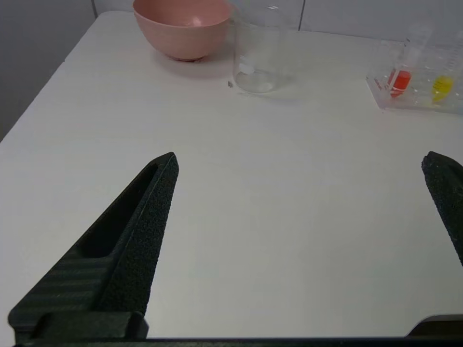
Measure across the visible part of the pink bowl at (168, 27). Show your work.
Actual size ~ 12.5 cm
Edges: (141, 30), (226, 30)
Apparent size = 226 - 141 = 85 px
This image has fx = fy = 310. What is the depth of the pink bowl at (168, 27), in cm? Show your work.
Depth = focal length * actual size / apparent size = 310 * 12.5 / 85 = 45.6 cm
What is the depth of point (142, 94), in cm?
42.9
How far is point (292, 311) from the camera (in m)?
0.271
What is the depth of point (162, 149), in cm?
37.0
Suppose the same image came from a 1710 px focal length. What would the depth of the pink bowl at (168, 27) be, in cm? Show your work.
Depth = focal length * actual size / apparent size = 1710 * 12.5 / 85 = 251.5 cm
